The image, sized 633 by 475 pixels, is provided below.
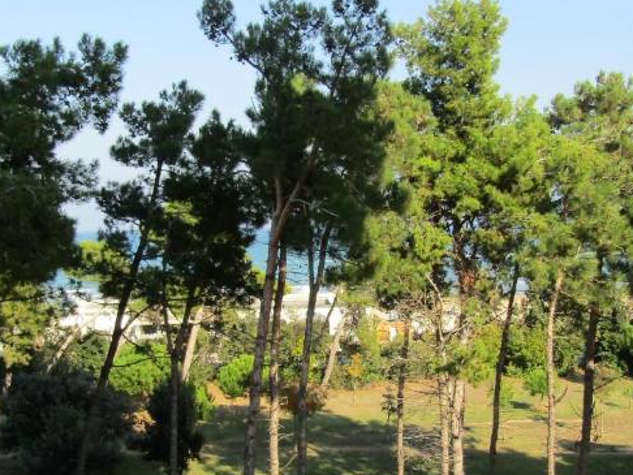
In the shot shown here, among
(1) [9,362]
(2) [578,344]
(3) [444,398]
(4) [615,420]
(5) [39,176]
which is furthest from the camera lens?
(4) [615,420]

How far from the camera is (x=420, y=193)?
59.5 ft

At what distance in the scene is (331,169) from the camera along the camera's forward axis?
1486cm

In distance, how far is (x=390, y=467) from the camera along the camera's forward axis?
35.0 meters

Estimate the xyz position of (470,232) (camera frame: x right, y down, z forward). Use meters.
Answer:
(3.87, -0.11, 18.61)

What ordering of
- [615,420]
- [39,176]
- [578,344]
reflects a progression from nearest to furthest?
1. [39,176]
2. [578,344]
3. [615,420]

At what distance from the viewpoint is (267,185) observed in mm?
15506

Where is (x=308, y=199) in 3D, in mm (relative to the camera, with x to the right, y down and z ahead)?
(-154, -734, 15215)

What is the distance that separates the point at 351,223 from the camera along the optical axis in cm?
1469

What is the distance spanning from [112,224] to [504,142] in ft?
32.5

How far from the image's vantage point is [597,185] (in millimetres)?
16900

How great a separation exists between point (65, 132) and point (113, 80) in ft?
6.23

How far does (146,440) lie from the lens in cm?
2840

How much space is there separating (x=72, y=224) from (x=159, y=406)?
15.0m

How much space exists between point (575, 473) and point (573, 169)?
20.9 metres

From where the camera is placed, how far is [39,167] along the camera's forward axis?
51.7ft

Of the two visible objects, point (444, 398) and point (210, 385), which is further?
point (210, 385)

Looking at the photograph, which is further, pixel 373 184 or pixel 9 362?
pixel 9 362

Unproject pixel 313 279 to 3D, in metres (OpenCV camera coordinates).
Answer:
(-0.06, 0.95, 16.53)

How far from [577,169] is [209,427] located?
31.0m

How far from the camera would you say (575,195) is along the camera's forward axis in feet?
55.7

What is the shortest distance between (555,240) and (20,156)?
11604mm

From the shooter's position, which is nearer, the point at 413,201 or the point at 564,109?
the point at 413,201
